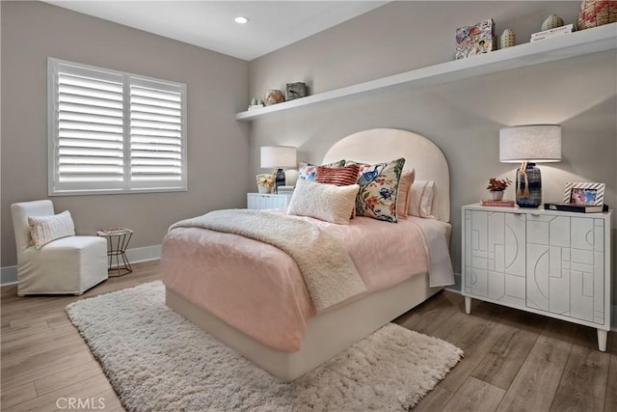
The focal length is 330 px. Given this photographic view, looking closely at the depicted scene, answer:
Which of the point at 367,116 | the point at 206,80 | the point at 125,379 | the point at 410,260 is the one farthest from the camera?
the point at 206,80

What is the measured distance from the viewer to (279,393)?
1523 millimetres

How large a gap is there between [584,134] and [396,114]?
1.50m

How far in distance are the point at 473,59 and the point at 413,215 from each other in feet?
4.28

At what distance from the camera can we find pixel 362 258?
6.45 ft

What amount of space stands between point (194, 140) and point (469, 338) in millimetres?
3884

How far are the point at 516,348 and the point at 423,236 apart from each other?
0.90m

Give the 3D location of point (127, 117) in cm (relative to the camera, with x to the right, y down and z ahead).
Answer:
(-209, -103, 384)

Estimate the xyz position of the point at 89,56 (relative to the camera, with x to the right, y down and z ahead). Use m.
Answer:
(-2.37, -1.61, 3.58)

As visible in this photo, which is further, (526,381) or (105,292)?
(105,292)

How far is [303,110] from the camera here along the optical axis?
4.23m

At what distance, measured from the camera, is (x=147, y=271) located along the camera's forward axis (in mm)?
3602

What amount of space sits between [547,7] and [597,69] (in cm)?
58

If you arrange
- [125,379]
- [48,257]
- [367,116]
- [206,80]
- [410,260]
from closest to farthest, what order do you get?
[125,379], [410,260], [48,257], [367,116], [206,80]

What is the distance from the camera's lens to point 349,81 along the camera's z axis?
368 cm

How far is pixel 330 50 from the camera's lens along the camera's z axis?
3873 mm

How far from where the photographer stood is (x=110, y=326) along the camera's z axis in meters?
2.21

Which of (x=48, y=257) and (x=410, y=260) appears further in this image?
(x=48, y=257)

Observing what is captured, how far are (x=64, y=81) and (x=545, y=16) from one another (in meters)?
4.36

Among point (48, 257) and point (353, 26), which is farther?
point (353, 26)

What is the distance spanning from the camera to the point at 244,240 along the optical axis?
6.20 feet

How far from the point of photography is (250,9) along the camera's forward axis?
11.2ft

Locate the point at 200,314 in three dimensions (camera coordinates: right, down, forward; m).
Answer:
(-0.71, 0.70, 2.16)
